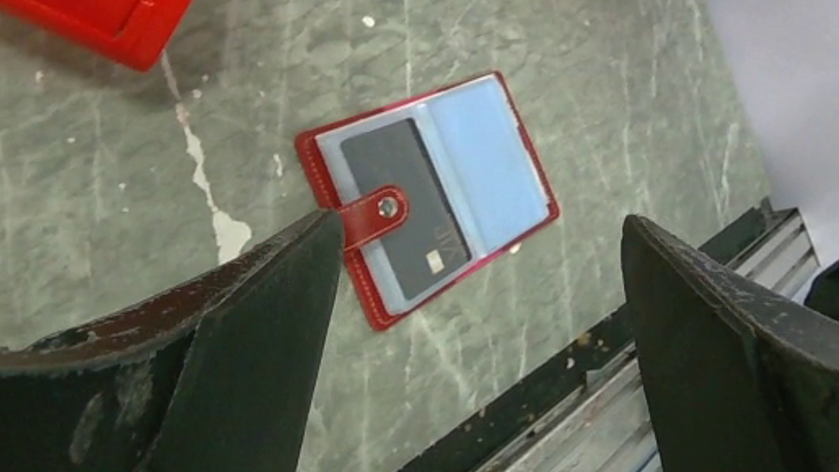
Q: How far left or right of the fingertips is the card holder near (429,194) in cm? Roughly is fine.
A: 3 cm left.
Q: Would the gripper have to move left or right to meet the dark card near (391,178)?
A: Left!
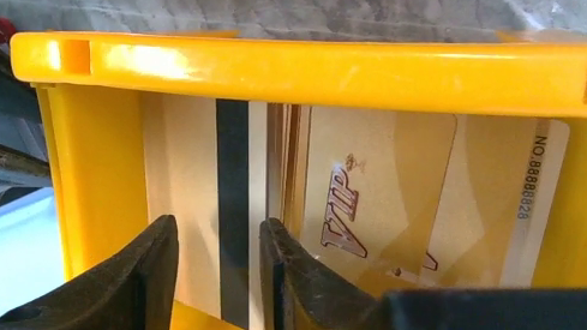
Q: How far left or right of the fingertips is the pale numbered card near (541,209) in cm? Roughly is fine.
A: 8 cm right.
Q: Would the gripper have to move left or right to meet the pale credit card printed VIP near (371,195)?
A: Right!
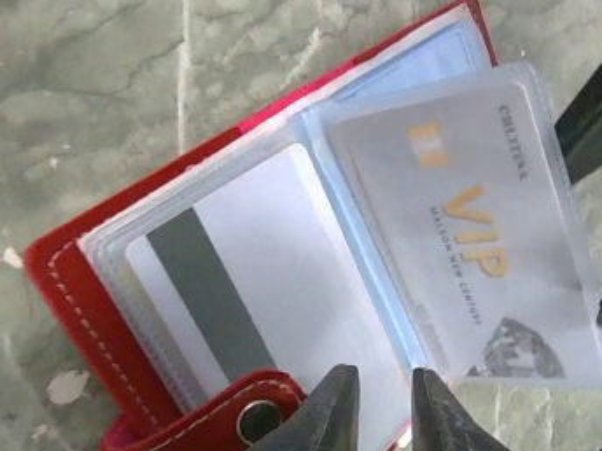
Q: How far left or right of the fingertips is the pale VIP card near (471,224) in cm? Roughly is fine.
A: 2 cm right.
Q: Would the gripper have to move left or right to meet the white credit card near (226,296)?
A: Left!
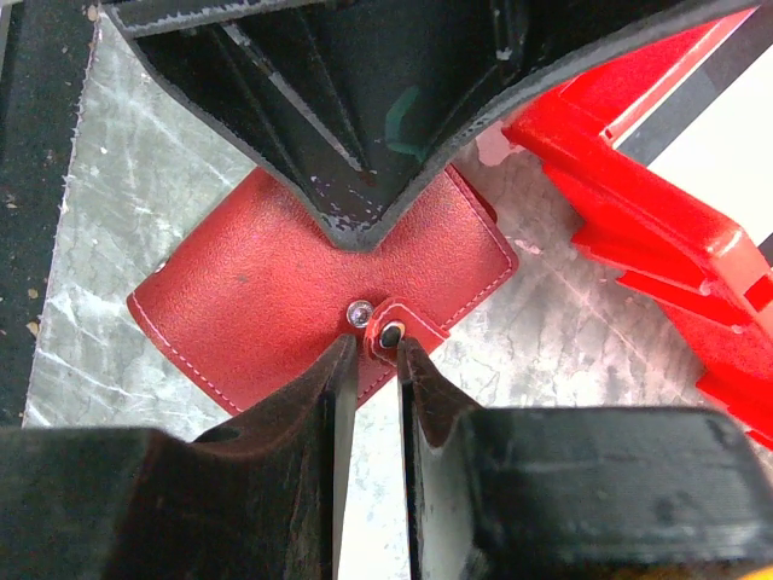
Q: How far left or right of the fingertips is the dark-red card holder near (242,313) in cm? Roughly is fine.
A: 4 cm left.
